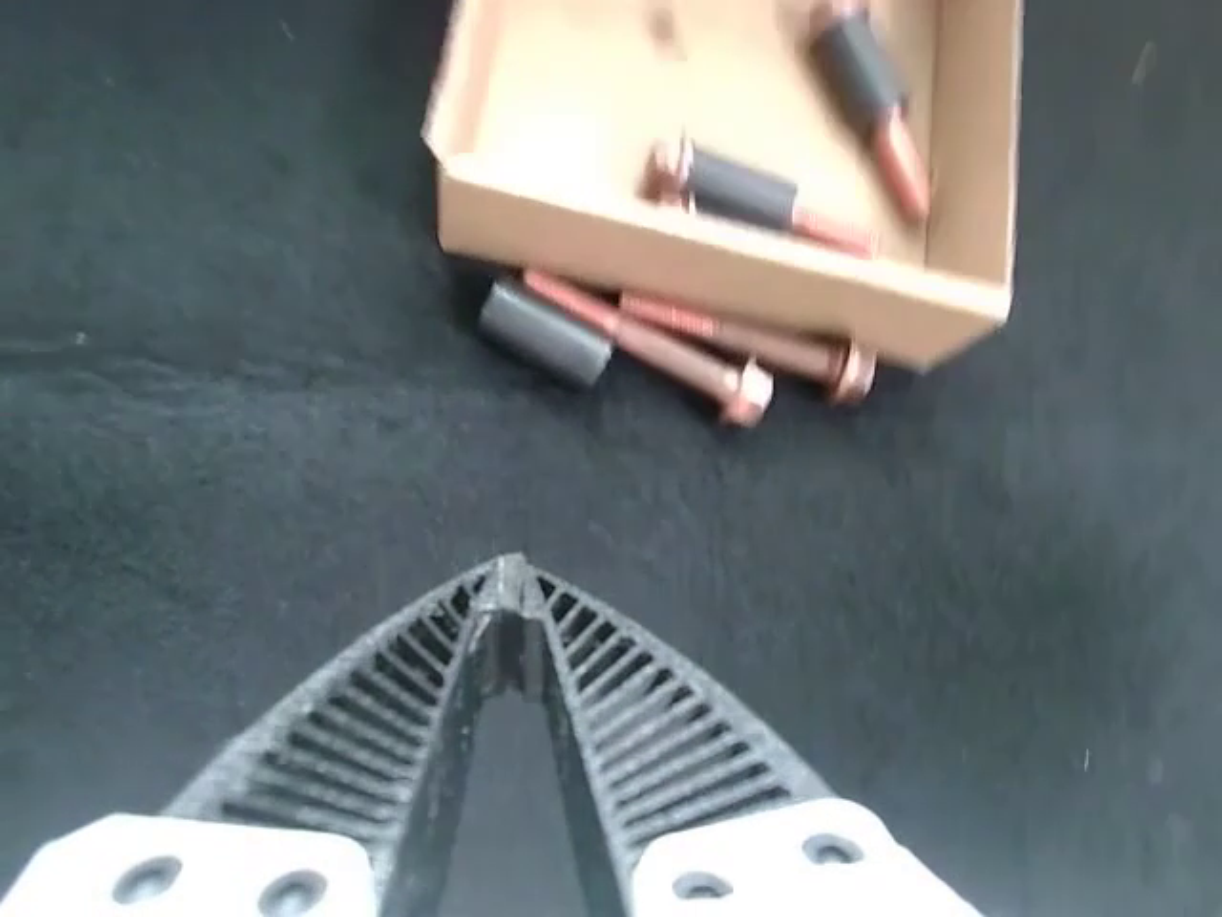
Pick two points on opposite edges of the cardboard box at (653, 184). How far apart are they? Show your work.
Actual size ≈ 14.8 cm
Edges: (440, 184), (1014, 184)
Size in the image = 1014 - 440 = 574 px
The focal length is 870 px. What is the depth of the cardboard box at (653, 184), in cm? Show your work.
Distance = focal length * actual size / size in the image = 870 * 14.8 / 574 = 22.4 cm
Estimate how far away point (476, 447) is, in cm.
21.6
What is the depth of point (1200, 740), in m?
0.241
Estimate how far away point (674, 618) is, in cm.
21.8
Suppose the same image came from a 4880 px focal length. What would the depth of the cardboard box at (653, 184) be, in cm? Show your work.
Distance = focal length * actual size / size in the image = 4880 * 14.8 / 574 = 125.8 cm
